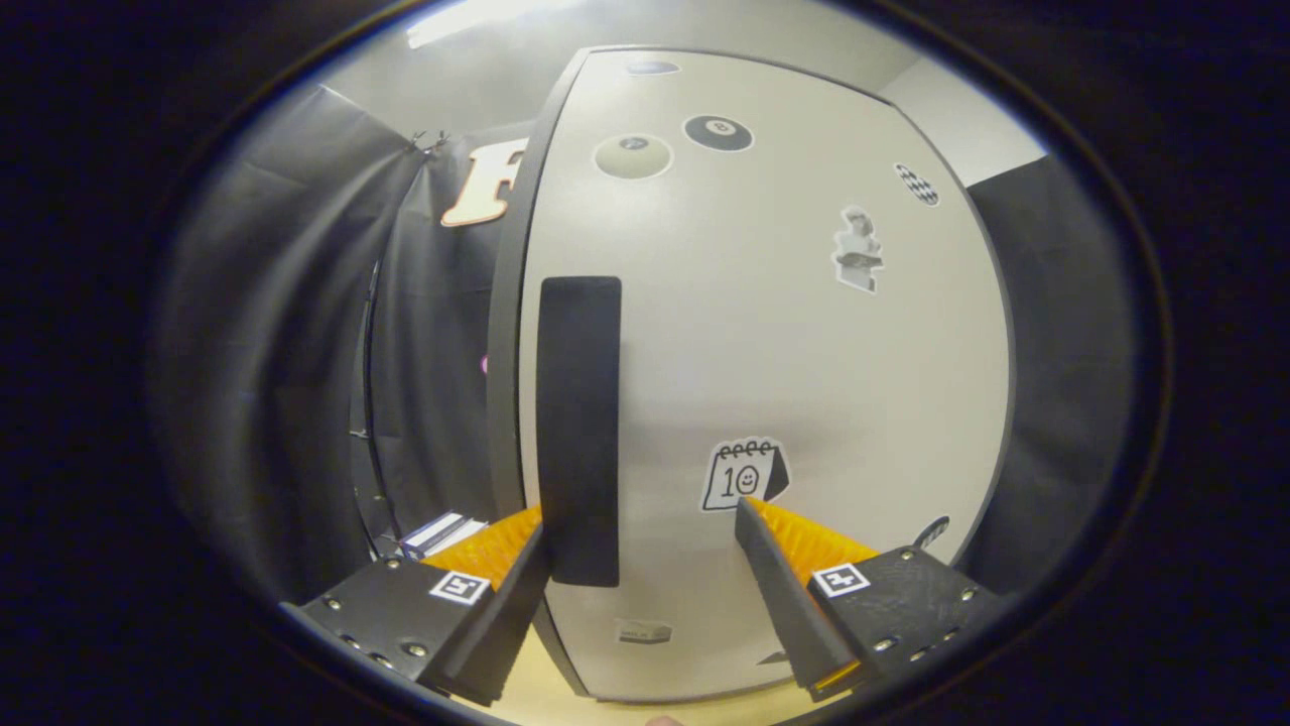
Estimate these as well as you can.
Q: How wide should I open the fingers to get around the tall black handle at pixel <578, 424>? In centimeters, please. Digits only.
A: 2.9
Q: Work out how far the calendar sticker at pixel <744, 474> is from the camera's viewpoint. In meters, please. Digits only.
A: 0.144
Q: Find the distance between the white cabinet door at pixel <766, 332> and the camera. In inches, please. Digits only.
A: 5.6
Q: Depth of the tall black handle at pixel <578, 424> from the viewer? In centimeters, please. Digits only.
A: 10.9
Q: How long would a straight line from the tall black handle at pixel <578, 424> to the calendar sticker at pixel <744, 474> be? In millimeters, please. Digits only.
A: 83
